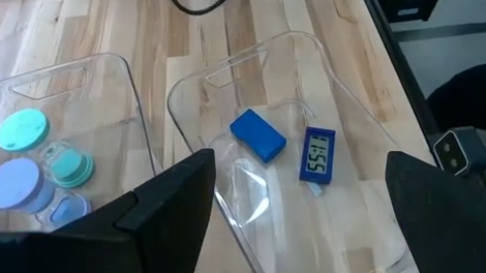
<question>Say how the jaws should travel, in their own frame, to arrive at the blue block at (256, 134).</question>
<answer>Left by 2.6 cm, then down by 10.4 cm, then forward by 26.3 cm</answer>
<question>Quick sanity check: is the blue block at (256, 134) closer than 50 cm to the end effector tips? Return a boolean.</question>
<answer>True</answer>
